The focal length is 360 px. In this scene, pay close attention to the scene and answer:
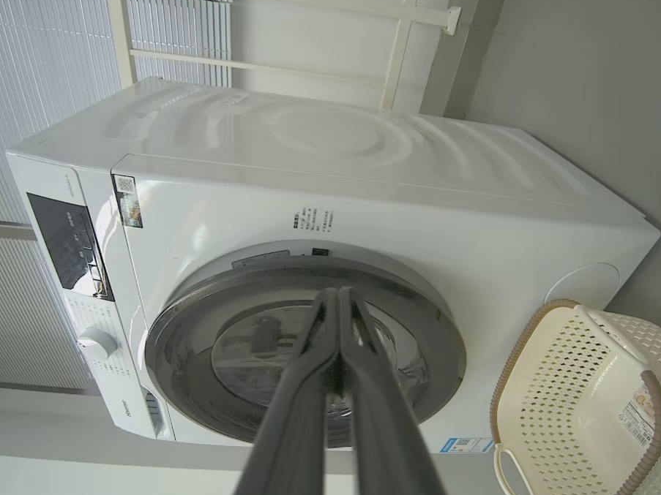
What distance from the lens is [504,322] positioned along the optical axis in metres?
0.520

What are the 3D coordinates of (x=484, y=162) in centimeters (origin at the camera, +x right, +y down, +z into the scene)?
(23.8, -13.1, 54.7)

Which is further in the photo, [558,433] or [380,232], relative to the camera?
[558,433]

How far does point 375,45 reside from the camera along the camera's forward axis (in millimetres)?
1034

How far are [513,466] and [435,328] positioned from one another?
277 millimetres

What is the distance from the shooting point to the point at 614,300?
52.1cm

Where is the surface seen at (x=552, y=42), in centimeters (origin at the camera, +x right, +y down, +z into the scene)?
(44.8, -41.4, 70.0)

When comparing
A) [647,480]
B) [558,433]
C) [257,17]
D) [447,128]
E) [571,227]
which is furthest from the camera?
[257,17]

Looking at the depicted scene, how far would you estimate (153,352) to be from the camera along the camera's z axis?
1.595ft

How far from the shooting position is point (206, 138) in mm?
484

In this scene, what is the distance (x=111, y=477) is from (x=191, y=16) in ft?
6.758

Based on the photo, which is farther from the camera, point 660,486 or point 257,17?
point 257,17

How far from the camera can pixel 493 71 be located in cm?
91.8

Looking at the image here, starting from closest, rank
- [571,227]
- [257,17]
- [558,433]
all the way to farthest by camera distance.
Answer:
[571,227]
[558,433]
[257,17]

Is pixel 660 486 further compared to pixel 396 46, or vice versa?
pixel 396 46

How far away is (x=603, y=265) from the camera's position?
460 mm

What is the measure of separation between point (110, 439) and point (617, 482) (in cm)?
212.0

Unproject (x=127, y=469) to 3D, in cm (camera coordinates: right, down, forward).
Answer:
(-99.3, 108.4, 170.4)

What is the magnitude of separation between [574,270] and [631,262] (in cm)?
7.3

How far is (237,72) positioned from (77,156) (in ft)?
2.654

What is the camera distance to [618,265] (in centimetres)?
45.8

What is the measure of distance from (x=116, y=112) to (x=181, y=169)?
21.4cm

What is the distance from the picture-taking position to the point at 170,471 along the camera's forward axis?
171.9cm
